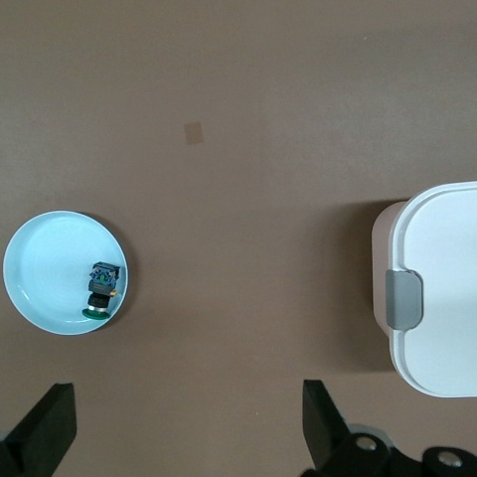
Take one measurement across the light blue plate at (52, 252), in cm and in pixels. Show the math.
Real size ≈ 18.3 cm
Edges: (23, 315), (107, 231)
Size in pixels = √((107 - 23)² + (315 - 231)²) = 119 px
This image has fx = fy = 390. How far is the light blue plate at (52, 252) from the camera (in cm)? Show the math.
Distance = focal length · real size / size in pixels = 390 · 18.3 / 119 = 60.0 cm
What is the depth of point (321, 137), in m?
0.536
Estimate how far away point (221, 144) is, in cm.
54.2
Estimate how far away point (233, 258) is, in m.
0.564
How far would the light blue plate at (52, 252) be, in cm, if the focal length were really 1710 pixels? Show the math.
Distance = focal length · real size / size in pixels = 1710 · 18.3 / 119 = 263.0 cm
